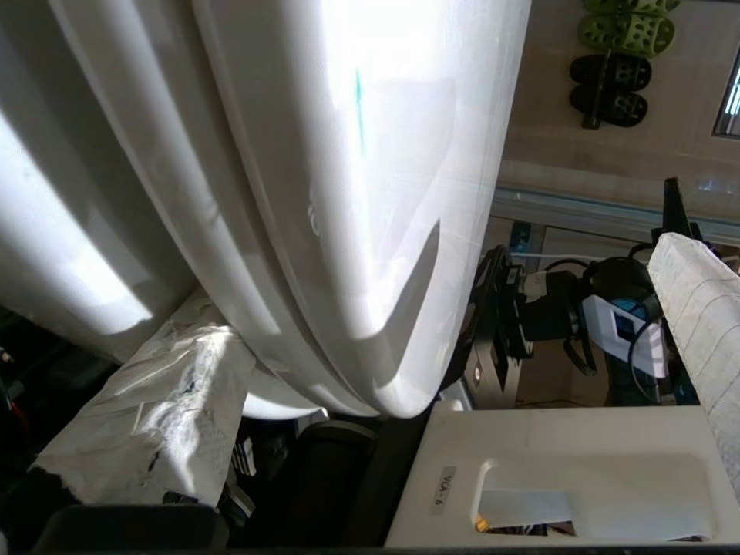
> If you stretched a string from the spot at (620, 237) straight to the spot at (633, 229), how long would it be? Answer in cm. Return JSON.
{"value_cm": 3.4}
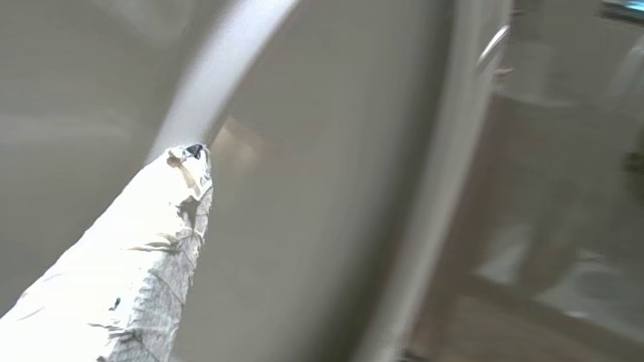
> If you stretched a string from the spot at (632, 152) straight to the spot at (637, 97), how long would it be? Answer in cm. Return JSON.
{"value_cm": 14.2}
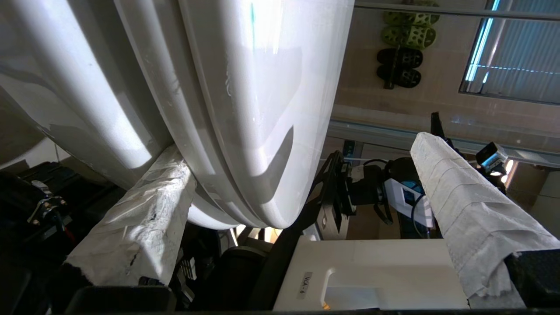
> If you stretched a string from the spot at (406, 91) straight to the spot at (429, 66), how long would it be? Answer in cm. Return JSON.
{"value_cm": 15.7}
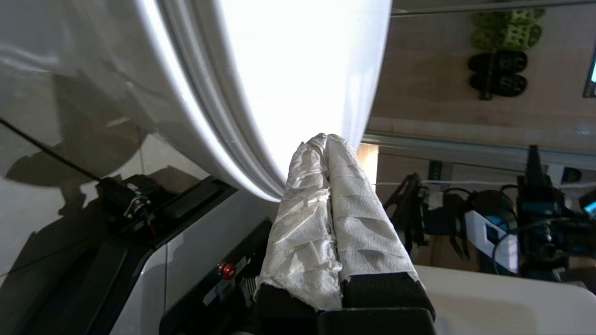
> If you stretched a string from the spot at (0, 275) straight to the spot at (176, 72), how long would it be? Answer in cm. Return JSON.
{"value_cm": 50.1}
